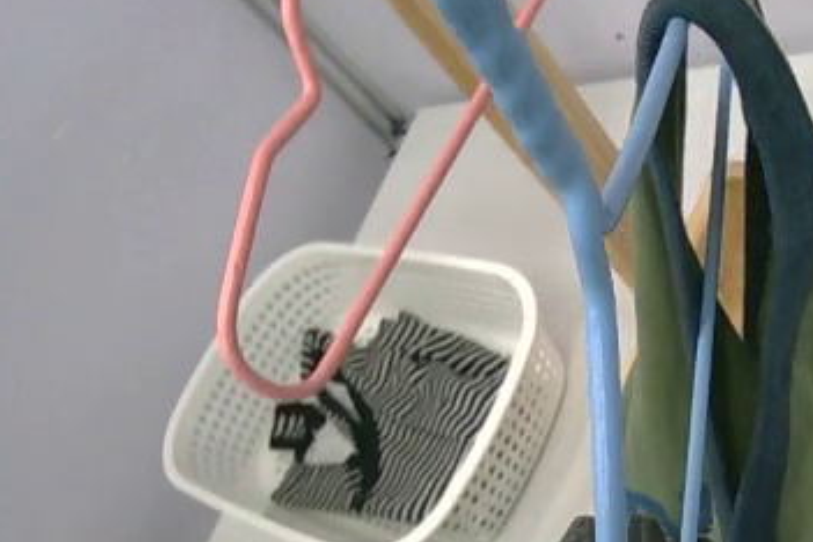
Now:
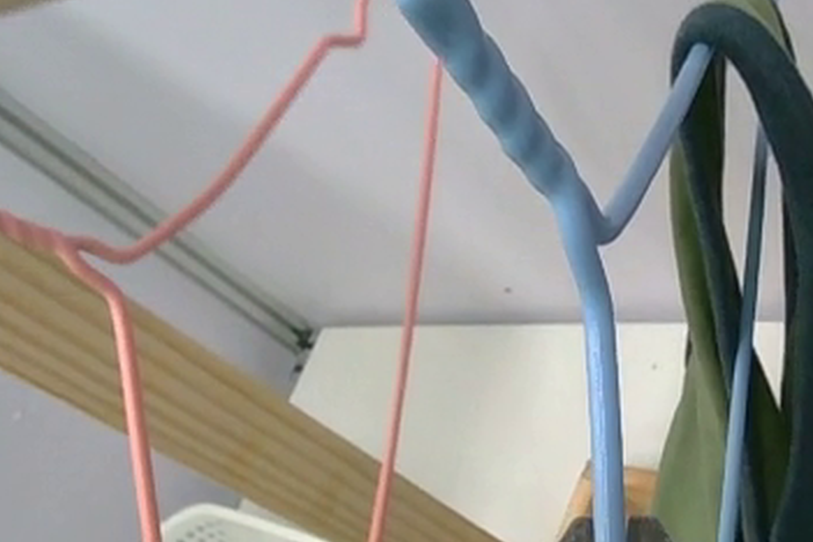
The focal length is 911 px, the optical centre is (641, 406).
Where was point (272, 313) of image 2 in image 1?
[368, 96]
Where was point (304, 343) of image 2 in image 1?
[398, 131]
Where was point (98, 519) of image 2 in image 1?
[202, 275]
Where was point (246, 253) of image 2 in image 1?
[349, 16]
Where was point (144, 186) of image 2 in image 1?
out of view
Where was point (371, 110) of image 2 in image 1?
out of view
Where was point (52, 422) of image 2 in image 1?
[160, 168]
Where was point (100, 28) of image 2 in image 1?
out of view
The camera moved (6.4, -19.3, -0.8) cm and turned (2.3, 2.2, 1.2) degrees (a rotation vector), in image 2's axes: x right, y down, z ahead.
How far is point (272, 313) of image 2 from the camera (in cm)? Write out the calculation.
In image 1: (368, 96)
Lens distortion: small
With the camera's turn undone = (368, 96) rotated by (-2.3, -2.2, -1.2) degrees = (327, 139)
Disparity in y = 139 − 313 = -174 px
Pixels from centre = 139 − 406 = -267 px
Depth = (focal length × move down − pixels from centre × move ahead) ÷ disparity = (911 × (-19.3) − (-267) × (-0.8)) ÷ (-174) = (-17582.3 − 213.6) ÷ (-174) = -17795.9 ÷ (-174) = 102.3 cm
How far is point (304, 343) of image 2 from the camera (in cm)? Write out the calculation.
In image 1: (398, 131)
Lens distortion: small
With the camera's turn undone = (398, 131) rotated by (-2.3, -2.2, -1.2) degrees = (358, 173)
Disparity in y = 173 − 343 = -170 px
Pixels from centre = 173 − 406 = -233 px
Depth = (focal length × move down − pixels from centre × move ahead) ÷ disparity = (911 × (-19.3) − (-233) × (-0.8)) ÷ (-170) = (-17582.3 − 186.4) ÷ (-170) = -17768.7 ÷ (-170) = 104.5 cm
